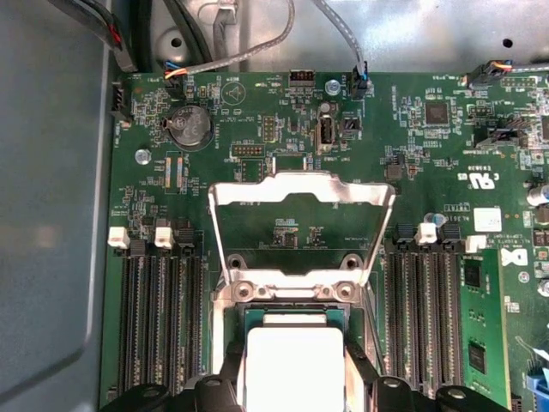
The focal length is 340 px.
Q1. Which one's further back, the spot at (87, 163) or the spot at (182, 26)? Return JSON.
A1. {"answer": "spot at (182, 26)"}

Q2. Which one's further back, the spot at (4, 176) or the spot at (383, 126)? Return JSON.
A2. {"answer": "spot at (383, 126)"}

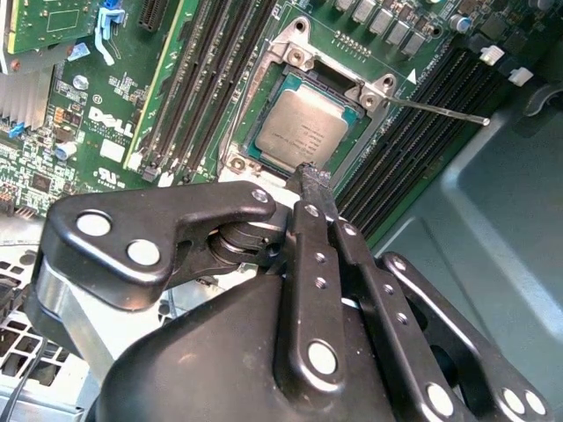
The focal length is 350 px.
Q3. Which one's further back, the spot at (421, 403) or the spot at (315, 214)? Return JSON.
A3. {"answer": "spot at (315, 214)"}

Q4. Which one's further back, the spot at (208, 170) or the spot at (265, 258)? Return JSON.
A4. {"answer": "spot at (208, 170)"}

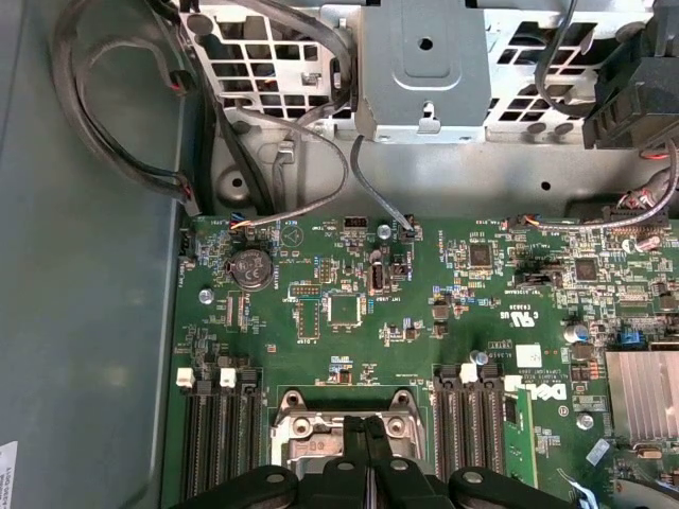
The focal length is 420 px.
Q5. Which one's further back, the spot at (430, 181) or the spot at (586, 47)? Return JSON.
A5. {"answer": "spot at (430, 181)"}

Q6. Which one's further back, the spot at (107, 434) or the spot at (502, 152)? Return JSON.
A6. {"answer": "spot at (502, 152)"}

